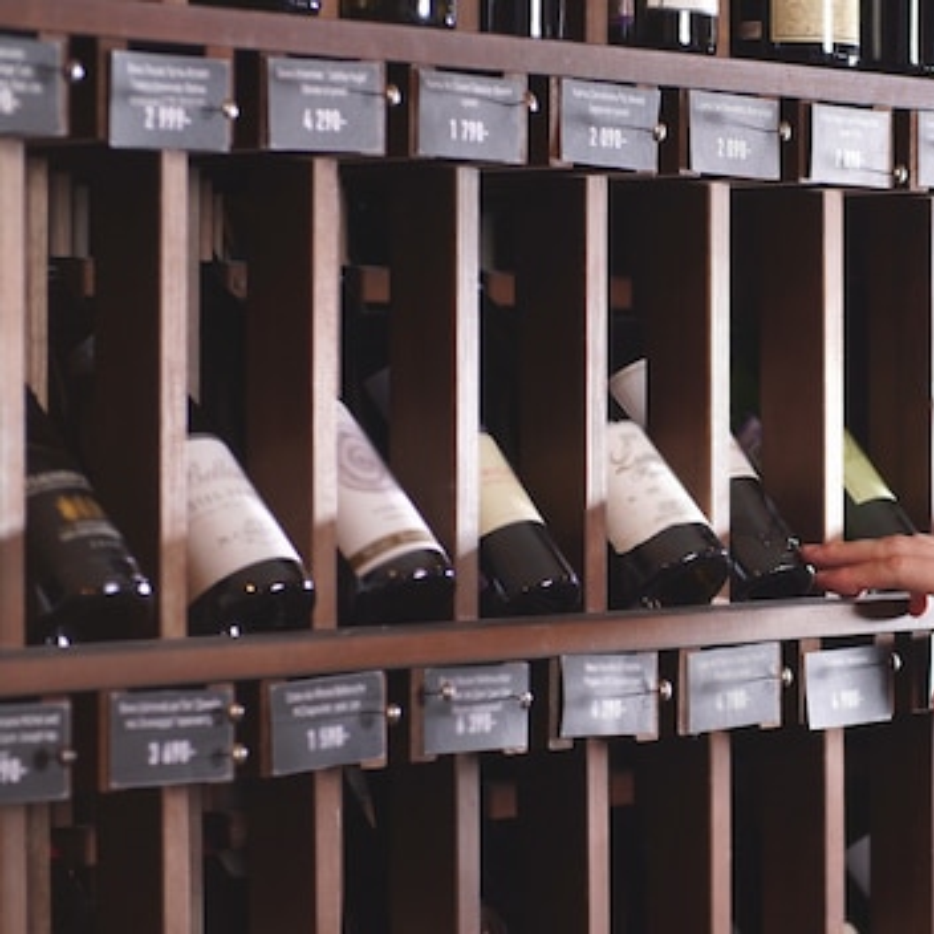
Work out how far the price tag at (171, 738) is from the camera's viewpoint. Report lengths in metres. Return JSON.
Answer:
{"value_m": 2.05}
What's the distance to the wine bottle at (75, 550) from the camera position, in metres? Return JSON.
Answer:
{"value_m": 2.05}
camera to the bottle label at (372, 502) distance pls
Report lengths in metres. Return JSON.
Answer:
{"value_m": 2.18}
